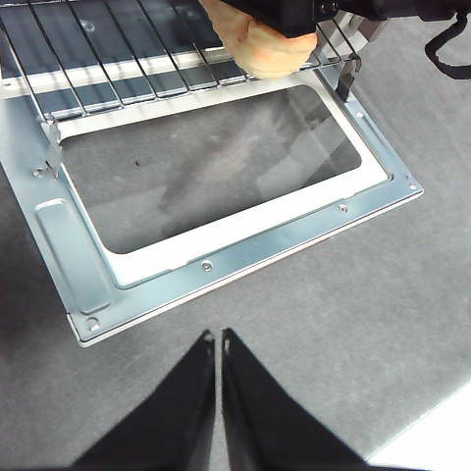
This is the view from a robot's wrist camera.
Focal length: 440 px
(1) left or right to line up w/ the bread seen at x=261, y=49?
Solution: Right.
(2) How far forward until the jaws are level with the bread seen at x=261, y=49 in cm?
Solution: 20.6 cm.
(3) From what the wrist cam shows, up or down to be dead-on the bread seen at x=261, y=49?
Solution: Up.
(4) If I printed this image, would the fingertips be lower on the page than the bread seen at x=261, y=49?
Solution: Yes.
